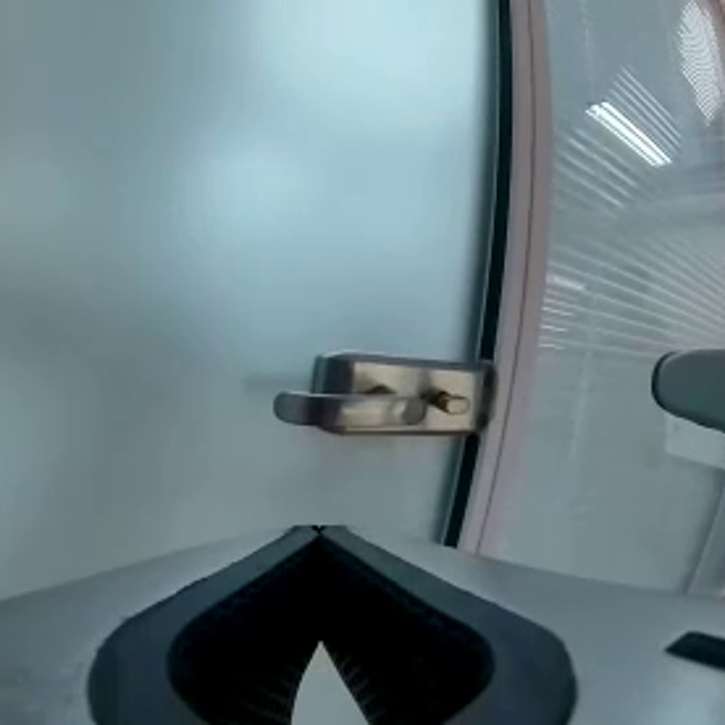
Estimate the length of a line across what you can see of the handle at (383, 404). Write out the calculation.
Real size ≈ 6.6 cm
Endpoints: (383, 358), (383, 434)
Apparent size = 434 - 358 = 76 px
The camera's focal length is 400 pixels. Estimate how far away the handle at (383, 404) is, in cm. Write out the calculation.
Distance from the camera = focal length × real size / apparent size = 400 × 6.6 / 76 = 34.7 cm
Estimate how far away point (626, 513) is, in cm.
57.9
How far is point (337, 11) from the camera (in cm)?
30.5
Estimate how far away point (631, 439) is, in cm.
54.6
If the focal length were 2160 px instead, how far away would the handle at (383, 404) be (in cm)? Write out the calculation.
Distance from the camera = focal length × real size / apparent size = 2160 × 6.6 / 76 = 187.6 cm
